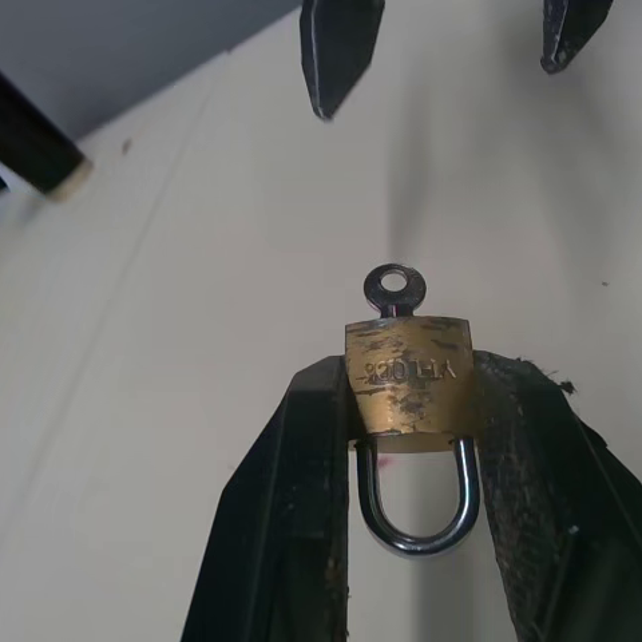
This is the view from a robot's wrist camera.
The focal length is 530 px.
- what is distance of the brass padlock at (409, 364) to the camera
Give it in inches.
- The distance from the camera to the brass padlock at (409, 364) is 3.4 in.
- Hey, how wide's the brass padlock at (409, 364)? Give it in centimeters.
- The span of the brass padlock at (409, 364) from edge to edge is 2.0 cm.
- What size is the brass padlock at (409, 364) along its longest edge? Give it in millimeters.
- At its longest, the brass padlock at (409, 364) measures roughly 53 mm.
